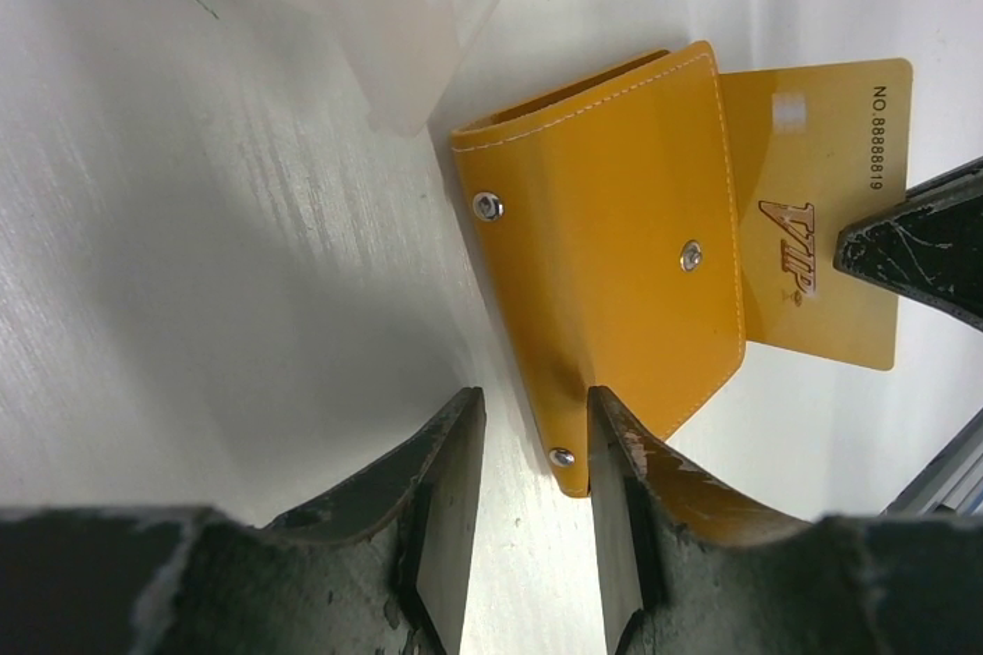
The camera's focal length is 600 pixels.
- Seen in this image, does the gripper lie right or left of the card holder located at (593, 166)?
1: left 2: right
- 1
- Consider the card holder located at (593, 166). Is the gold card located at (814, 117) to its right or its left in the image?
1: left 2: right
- 2
